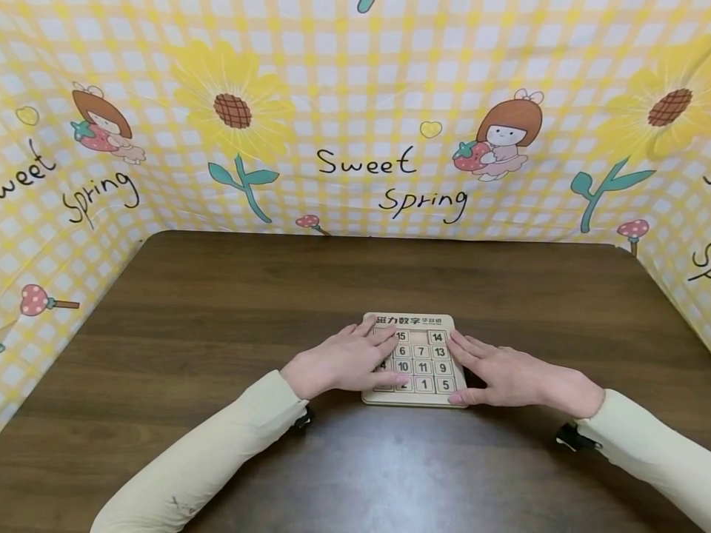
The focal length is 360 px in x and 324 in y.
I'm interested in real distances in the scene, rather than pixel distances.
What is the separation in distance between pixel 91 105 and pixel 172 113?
12.1 centimetres

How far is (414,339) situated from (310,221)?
331mm

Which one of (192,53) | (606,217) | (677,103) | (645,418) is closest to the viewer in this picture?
(645,418)

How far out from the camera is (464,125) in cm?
53.8

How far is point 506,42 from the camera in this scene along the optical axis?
0.46 m

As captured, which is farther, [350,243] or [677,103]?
[350,243]

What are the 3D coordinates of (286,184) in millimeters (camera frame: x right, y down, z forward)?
(-123, -161, 634)

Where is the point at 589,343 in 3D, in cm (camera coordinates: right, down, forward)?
(36.5, 13.3, 57.5)

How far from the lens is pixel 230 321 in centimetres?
59.8

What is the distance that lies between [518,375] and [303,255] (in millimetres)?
459

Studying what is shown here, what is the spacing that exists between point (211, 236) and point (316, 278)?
28.8 cm

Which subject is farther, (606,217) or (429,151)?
(606,217)

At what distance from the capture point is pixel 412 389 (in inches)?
19.88

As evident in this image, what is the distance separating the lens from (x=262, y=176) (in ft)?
2.06

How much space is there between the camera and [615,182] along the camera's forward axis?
2.068 feet

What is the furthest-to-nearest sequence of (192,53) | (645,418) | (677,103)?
1. (677,103)
2. (192,53)
3. (645,418)

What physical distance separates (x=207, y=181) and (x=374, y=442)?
545 mm

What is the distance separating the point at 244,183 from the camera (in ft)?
2.14

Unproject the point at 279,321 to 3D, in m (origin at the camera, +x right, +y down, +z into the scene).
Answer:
(-0.127, 0.101, 0.599)

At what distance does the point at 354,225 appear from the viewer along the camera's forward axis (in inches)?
28.34

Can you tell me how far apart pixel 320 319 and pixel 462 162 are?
369 mm

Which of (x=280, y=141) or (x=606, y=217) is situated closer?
(x=280, y=141)

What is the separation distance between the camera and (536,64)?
47.9 centimetres
